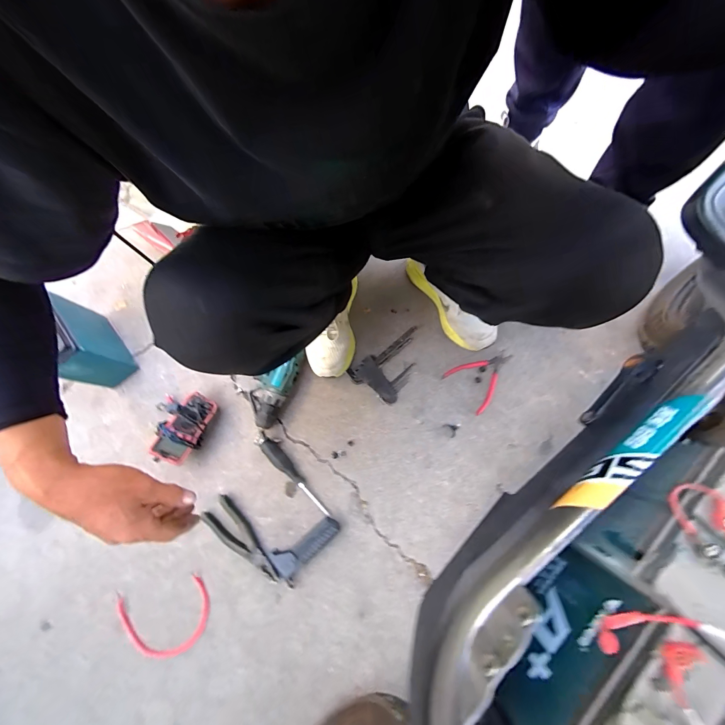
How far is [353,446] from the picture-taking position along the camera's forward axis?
631 mm

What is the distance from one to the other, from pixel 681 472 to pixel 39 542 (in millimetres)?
1063

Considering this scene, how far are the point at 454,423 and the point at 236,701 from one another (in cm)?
62.5

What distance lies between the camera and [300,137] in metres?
0.23

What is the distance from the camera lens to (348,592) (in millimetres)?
567

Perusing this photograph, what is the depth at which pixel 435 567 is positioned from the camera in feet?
1.83

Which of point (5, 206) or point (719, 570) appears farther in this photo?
point (719, 570)

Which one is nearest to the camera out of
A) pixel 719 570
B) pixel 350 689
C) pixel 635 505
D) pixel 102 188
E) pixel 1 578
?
pixel 102 188

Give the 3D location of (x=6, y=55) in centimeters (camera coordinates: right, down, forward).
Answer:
(-18.3, -15.8, 15.8)

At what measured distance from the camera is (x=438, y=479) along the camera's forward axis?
23.93 inches

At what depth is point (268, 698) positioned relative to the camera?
1.749 feet

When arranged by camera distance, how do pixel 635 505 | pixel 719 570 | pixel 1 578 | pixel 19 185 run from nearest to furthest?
1. pixel 19 185
2. pixel 719 570
3. pixel 635 505
4. pixel 1 578

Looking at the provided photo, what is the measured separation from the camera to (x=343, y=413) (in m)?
0.65

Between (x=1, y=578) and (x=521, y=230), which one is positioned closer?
(x=521, y=230)

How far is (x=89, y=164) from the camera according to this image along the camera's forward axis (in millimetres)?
215

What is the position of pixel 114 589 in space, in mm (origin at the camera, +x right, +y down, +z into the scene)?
(-461, 423, 572)

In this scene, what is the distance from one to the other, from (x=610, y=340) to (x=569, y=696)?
637 millimetres

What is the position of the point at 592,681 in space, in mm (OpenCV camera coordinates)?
(212, 294, 283)

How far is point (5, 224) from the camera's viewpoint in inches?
8.87

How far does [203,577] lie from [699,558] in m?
0.71

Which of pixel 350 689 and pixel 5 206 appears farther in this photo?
pixel 350 689

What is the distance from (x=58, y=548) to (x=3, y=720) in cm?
24.4

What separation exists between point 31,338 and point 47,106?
0.793 ft
